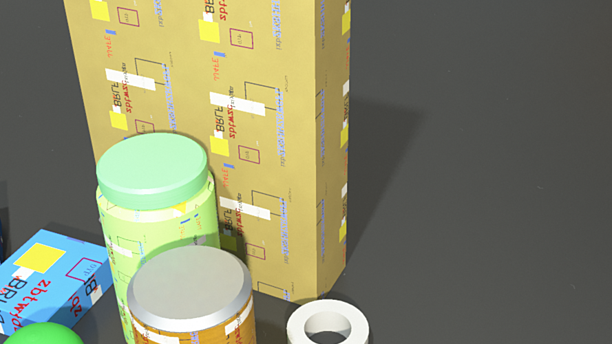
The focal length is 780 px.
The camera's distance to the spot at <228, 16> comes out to 46.0 cm.
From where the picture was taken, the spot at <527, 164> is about 71.5 cm away.
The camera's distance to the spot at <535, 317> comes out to 55.3 cm.
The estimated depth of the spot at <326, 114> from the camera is 48.7 cm.
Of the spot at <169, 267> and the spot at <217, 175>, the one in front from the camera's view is the spot at <169, 267>.
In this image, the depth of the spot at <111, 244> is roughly 47.3 cm.
